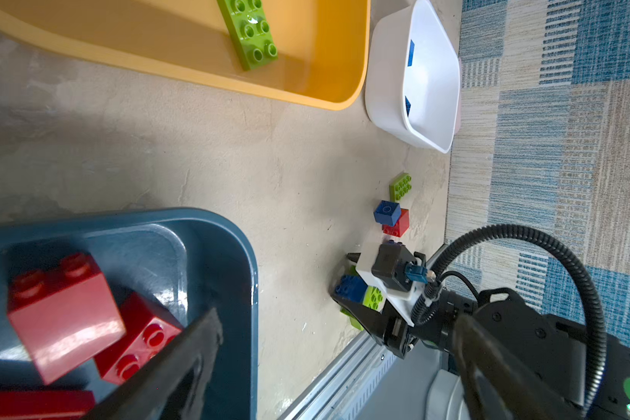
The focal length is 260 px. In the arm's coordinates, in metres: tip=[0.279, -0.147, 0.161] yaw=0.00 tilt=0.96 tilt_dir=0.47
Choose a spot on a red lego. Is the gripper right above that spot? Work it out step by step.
Red lego: pixel (64, 317)
Spot straight below the gripper: (186, 249)
Offset right in the picture ≈ -0.062 m
Offset up in the picture ≈ -0.009 m
Picture right, in the arm's axes = (cos(yaw), sin(yaw)) = (cos(0.00), sin(0.00)) = (1.000, 0.000)
Picture up, in the arm's axes = (-sin(yaw), cos(yaw)) = (0.000, 1.000)
Move = offset right · picture right + offset up · picture up = -0.062 · (1.000, 0.000) + (-0.009) · (0.000, 1.000) = (-0.062, -0.009) m
Goal = tip + move = (0.279, -0.147) + (-0.062, -0.009) = (0.217, -0.156) m
Distance to move = √((-0.062)² + (-0.009)²) = 0.063 m
Lined up (within 0.02 m)? 0.063 ≥ 0.02, so no
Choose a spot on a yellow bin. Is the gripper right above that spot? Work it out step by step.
Yellow bin: pixel (97, 11)
Spot straight below the gripper: (186, 249)
Offset right in the picture ≈ -0.038 m
Offset up in the picture ≈ 0.133 m
Picture right, in the arm's axes = (cos(yaw), sin(yaw)) = (cos(0.00), sin(0.00)) = (1.000, 0.000)
Picture up, in the arm's axes = (-sin(yaw), cos(yaw)) = (0.000, 1.000)
Move = offset right · picture right + offset up · picture up = -0.038 · (1.000, 0.000) + 0.133 · (0.000, 1.000) = (-0.038, 0.133) m
Goal = tip + move = (0.279, -0.147) + (-0.038, 0.133) = (0.241, -0.014) m
Distance to move = √((-0.038)² + 0.133²) = 0.138 m
Lined up (within 0.02 m)? 0.138 ≥ 0.02, so no
